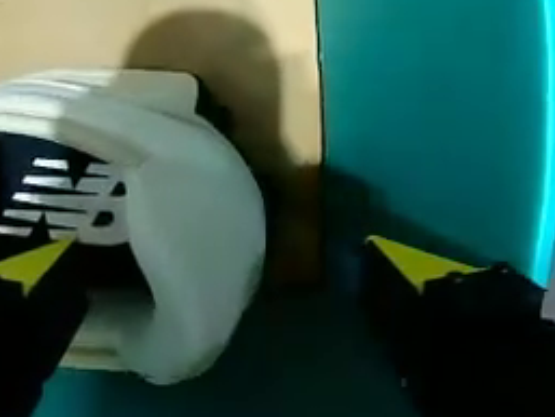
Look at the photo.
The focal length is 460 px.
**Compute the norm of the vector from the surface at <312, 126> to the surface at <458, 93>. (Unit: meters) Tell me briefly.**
It's about 0.104 m.

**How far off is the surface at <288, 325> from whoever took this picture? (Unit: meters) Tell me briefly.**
Looks like 0.201 m.

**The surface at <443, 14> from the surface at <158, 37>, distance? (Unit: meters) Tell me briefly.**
~0.122 m

